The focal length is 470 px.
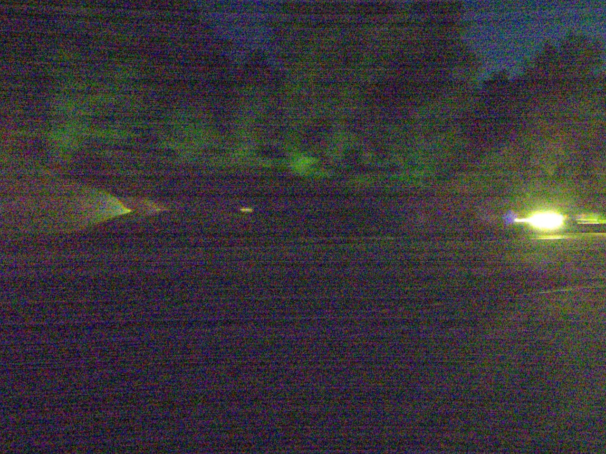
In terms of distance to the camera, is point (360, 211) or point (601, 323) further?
point (360, 211)

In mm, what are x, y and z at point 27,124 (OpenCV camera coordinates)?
(-13513, -4898, 24688)

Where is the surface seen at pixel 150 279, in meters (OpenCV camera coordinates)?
(-2.12, 0.70, 6.91)

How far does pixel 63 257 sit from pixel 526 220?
920 centimetres

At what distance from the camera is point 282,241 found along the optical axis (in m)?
7.74

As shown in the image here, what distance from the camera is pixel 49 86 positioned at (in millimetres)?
27790

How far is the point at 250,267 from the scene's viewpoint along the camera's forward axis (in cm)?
756

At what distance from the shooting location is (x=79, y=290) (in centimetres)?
640

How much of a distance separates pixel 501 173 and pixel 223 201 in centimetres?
3226

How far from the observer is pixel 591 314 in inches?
264

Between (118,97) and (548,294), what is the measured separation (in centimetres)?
2574

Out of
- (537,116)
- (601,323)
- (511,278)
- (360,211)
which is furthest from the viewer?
(537,116)

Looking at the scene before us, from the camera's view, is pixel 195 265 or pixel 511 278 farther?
pixel 511 278

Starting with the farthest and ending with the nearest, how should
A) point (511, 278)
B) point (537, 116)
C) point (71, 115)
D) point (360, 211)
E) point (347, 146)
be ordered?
point (537, 116) > point (347, 146) > point (71, 115) > point (511, 278) > point (360, 211)

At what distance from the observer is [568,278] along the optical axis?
10046 mm

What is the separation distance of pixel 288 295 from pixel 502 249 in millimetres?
5247

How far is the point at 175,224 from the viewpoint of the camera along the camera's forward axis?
28.1ft

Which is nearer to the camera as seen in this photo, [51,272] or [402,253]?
[51,272]

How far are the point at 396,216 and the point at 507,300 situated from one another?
2.70 m

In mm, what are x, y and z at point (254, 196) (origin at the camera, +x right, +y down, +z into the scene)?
(-804, -501, 8199)

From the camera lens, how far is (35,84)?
1037 inches

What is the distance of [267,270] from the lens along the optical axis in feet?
24.6

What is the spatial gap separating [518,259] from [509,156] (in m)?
26.6
